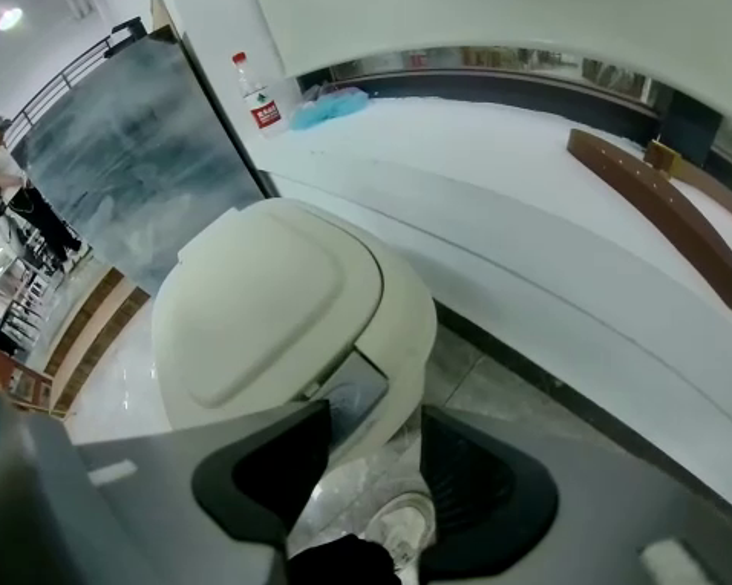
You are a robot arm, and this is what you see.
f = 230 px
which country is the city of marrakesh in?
morocco

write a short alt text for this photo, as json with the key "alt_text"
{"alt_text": "wide-angle view past two dark gripper fingers of a cream lidded bin beside a white ledge"}

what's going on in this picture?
a gripper camera looks down at a rounded cream bin on a tiled floor, next to a white ledge with a bottle and a crumpled blue bag-like thing on it.

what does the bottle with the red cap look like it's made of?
it looks like it's made of clear plastic.

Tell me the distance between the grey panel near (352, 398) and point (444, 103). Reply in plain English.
The straight-line distance between the grey panel near (352, 398) and point (444, 103) is 53.3 centimetres.

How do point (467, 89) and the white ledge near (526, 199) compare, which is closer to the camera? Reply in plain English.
Of point (467, 89) and the white ledge near (526, 199), the lower depth value goes to the white ledge near (526, 199).

